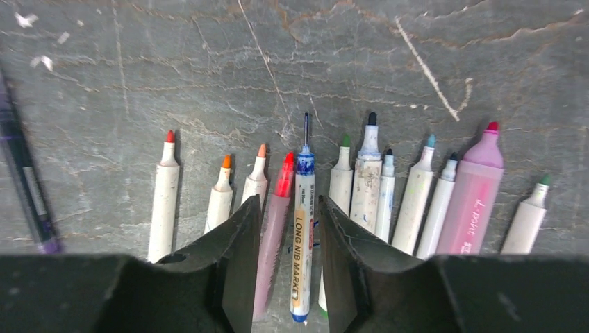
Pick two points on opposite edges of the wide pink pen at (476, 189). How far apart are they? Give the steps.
True span ≈ 2.2 cm
Edges: (455, 184), (496, 195)
Apparent span = sqrt((496 - 455)^2 + (195 - 184)^2) = 42 px
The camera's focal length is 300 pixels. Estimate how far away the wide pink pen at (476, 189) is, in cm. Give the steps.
Distance from the camera = focal length * true span / apparent span = 300 * 2.2 / 42 = 15.7 cm
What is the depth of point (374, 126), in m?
0.166
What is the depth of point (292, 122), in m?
0.176
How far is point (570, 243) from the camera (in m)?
0.185
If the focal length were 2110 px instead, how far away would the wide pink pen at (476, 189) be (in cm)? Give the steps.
Distance from the camera = focal length * true span / apparent span = 2110 * 2.2 / 42 = 110.5 cm
